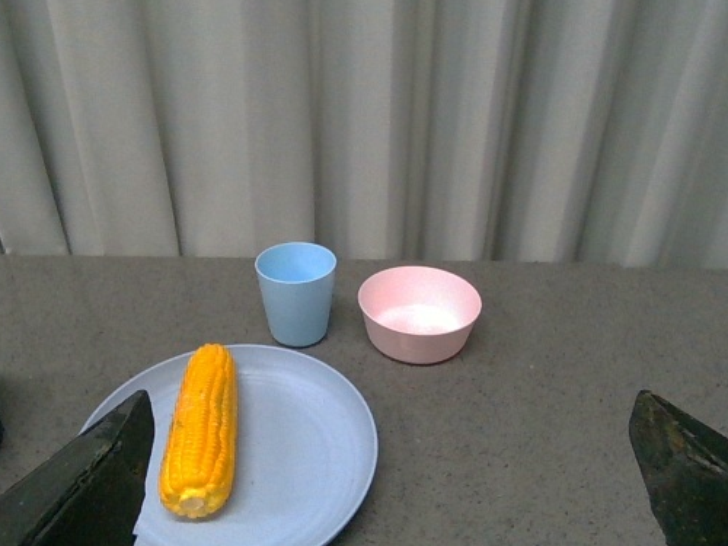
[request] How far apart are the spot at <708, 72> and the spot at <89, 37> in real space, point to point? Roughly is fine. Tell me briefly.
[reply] Estimated: 638 mm.
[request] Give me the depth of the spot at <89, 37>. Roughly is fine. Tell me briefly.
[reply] 570 mm.
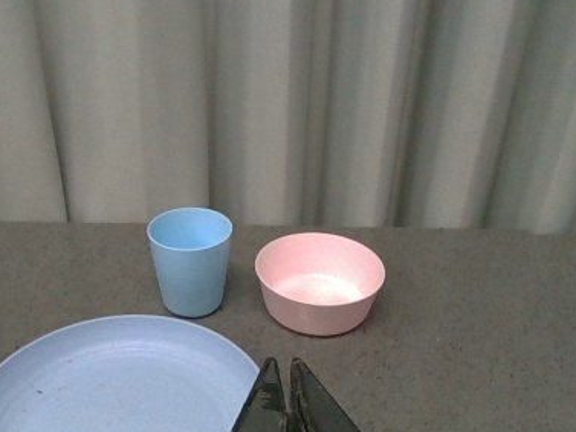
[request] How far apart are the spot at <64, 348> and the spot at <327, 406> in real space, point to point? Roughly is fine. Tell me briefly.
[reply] Estimated: 449 mm.
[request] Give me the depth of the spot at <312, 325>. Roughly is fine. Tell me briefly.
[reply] 538 mm.
